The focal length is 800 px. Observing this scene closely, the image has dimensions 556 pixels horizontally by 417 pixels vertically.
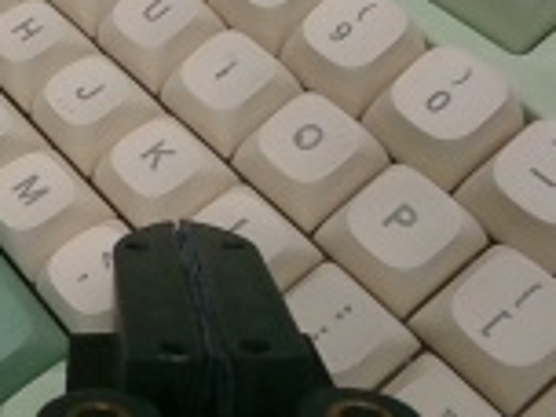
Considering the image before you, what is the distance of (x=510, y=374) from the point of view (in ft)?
0.361

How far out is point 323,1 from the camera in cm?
13.7

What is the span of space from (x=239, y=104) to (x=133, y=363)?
68 mm

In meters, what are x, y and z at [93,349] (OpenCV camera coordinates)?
(-0.020, 0.015, 0.084)

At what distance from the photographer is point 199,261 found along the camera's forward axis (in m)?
0.091

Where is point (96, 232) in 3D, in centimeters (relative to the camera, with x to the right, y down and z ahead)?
(-2.8, 0.4, 12.0)

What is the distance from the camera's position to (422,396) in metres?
0.108

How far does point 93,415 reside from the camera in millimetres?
66

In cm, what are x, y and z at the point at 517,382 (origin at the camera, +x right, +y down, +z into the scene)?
(3.0, 2.3, 11.0)

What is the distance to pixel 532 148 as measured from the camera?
0.122 metres

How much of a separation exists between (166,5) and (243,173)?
35mm

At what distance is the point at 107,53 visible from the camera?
145 mm

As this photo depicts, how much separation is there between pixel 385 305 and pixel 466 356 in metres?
0.013

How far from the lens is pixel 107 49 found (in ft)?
0.470

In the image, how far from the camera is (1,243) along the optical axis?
0.122 m

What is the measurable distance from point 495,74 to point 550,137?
12 millimetres
